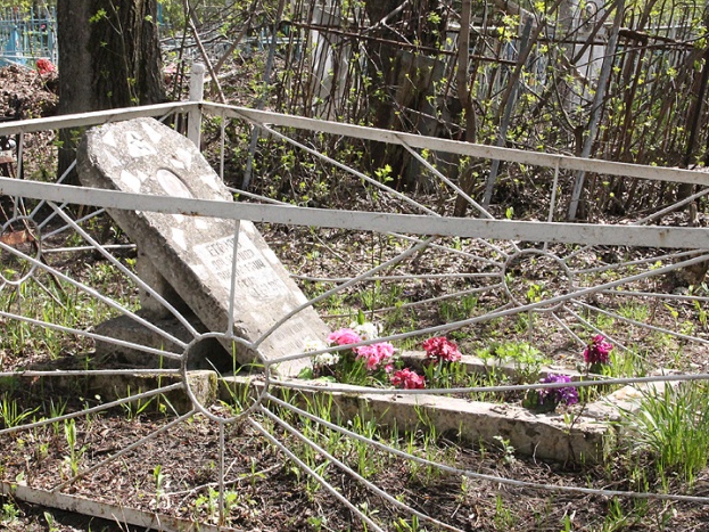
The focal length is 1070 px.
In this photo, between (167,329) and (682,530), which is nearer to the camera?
(682,530)

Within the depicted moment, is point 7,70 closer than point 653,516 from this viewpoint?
No

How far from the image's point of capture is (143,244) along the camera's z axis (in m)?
4.30

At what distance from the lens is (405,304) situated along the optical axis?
15.8 feet

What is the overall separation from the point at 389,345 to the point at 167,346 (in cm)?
89

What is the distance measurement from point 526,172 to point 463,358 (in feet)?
9.45

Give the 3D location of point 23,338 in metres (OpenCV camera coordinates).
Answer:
(-1.45, 0.32, 4.67)

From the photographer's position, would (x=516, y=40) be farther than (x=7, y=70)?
No

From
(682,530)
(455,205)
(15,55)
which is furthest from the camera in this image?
(15,55)

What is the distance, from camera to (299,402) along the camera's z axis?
12.7ft

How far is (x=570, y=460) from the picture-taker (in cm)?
357

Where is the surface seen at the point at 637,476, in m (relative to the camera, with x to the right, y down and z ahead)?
(0.87, 0.65, 3.32)

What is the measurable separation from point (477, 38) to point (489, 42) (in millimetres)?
115

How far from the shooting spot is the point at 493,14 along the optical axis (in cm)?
881

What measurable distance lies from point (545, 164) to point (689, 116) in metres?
2.79

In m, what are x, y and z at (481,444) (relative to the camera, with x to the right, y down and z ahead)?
(0.43, 0.60, 3.63)

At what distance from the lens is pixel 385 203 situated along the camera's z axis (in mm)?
6878

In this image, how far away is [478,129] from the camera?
733 cm

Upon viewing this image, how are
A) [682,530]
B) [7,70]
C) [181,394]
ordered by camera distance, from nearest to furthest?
1. [682,530]
2. [181,394]
3. [7,70]

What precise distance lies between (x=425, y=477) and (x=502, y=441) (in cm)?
35

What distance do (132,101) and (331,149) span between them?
4.45ft

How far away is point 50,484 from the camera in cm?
348

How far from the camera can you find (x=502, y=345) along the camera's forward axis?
4458 millimetres
